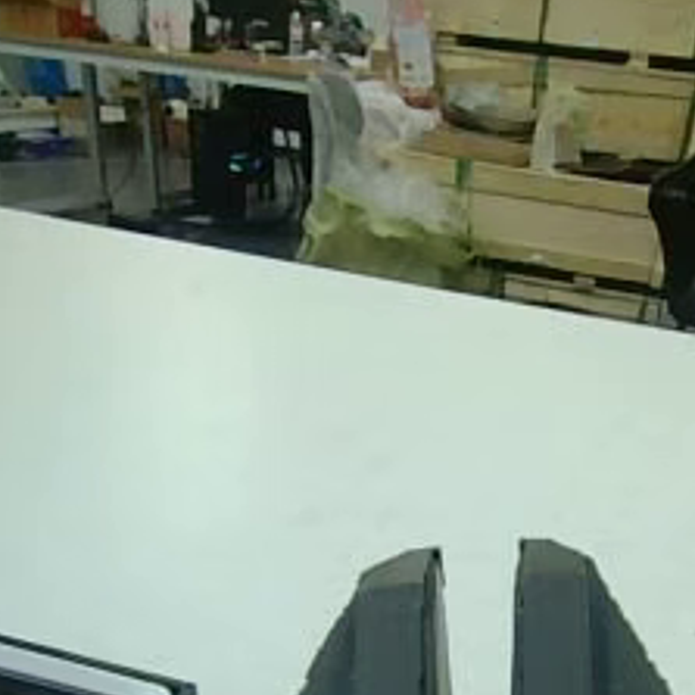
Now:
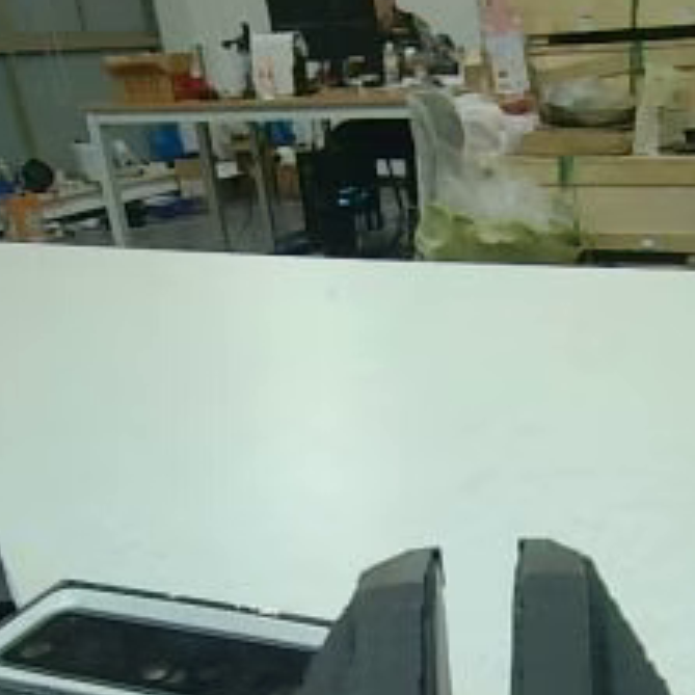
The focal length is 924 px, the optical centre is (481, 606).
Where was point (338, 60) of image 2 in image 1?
[241, 21]
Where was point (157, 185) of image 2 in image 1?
[34, 119]
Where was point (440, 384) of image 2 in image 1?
[291, 404]
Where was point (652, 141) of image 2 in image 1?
[549, 157]
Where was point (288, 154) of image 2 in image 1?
[180, 108]
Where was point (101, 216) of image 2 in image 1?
out of view
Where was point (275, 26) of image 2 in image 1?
out of view
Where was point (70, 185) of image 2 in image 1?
out of view
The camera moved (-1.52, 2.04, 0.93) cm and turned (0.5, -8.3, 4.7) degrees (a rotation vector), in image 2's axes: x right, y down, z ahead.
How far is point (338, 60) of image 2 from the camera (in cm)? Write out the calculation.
In image 1: (241, 21)
Lens distortion: small
Corrected for the turn = (241, 21) rotated by (-0.5, 8.3, -4.7) degrees = (336, 65)
Shift in y = 65 - 60 = 5 px, too small to triangulate
Depth by eye ≈ 375.9 cm
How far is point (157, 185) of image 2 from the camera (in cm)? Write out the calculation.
In image 1: (34, 119)
Lens distortion: small
Corrected for the turn = (34, 119) rotated by (-0.5, 8.3, -4.7) degrees = (156, 188)
Shift in y = 188 - 185 = 3 px, too small to triangulate
Depth by eye ≈ 414.6 cm
